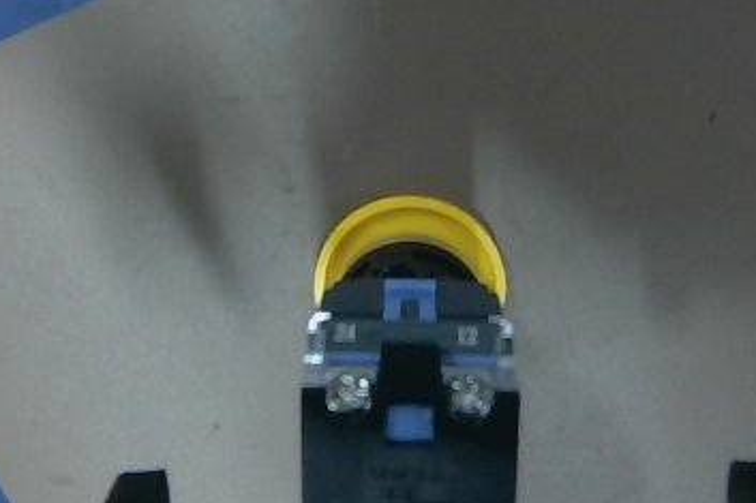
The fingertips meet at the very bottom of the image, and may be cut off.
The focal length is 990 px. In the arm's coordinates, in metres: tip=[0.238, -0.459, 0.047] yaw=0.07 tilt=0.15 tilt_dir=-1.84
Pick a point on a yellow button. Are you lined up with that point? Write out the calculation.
Yellow button: pixel (401, 446)
Going straight down, the gripper lands at: (442, 493)
Gap right in the image ≈ -0.007 m
Gap up in the image ≈ 0.015 m
Image right, in the arm's axes = (cos(yaw), sin(yaw)) = (cos(0.07), sin(0.07)) = (0.998, 0.070)
Image up, in the arm's axes = (-sin(yaw), cos(yaw)) = (-0.070, 0.998)
Move = gap right × image right + gap up × image up = -0.007 × (0.998, 0.070) + 0.015 × (-0.070, 0.998) = (-0.008, 0.014) m
Target = tip + move = (0.238, -0.459) + (-0.008, 0.014) = (0.230, -0.445) m
Distance to move = √((-0.008)² + 0.014²) = 0.016 m
Lined up (within 0.02 m)? 0.016 < 0.02, so yes
